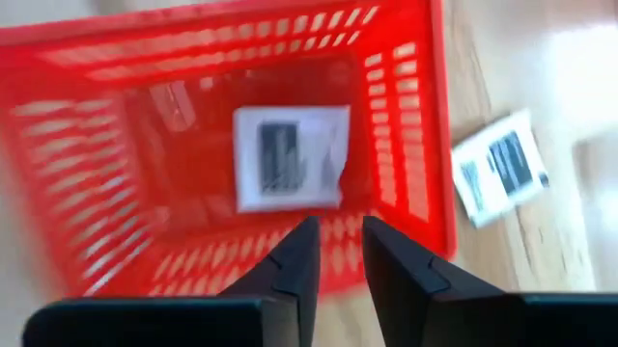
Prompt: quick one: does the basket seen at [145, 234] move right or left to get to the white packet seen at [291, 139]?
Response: right

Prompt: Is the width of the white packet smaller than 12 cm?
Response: yep

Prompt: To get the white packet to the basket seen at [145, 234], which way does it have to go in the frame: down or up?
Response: down

